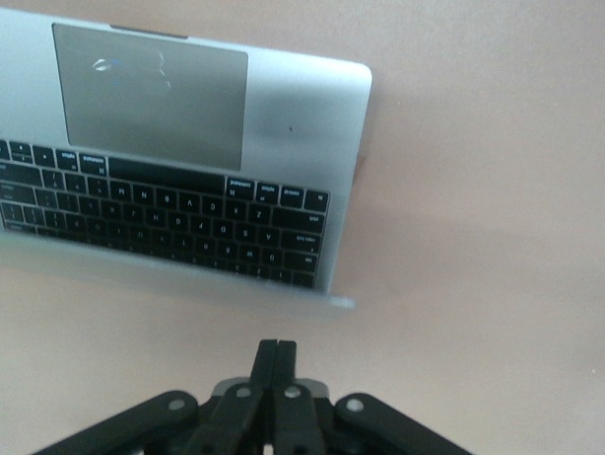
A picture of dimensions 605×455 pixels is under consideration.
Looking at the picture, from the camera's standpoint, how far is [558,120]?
0.849ft

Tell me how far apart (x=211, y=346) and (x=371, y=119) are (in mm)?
260

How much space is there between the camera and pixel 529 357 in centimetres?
34.7

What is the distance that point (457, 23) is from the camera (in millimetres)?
239

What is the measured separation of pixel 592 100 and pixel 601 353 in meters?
0.229

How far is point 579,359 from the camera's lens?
0.343 m

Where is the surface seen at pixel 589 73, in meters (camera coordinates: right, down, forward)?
(0.188, -0.101, 0.245)

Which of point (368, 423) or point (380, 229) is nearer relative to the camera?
point (368, 423)

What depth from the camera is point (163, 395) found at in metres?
0.111

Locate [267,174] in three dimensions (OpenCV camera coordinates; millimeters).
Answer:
(-26, -40, 285)

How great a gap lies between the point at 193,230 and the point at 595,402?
40.8 cm

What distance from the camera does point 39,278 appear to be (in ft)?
1.173

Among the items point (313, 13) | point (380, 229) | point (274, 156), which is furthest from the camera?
point (380, 229)

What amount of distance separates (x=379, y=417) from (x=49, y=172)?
311mm

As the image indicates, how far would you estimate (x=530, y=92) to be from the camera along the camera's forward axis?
253 millimetres

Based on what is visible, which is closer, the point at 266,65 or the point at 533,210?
the point at 266,65

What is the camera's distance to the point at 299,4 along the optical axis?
0.243 meters
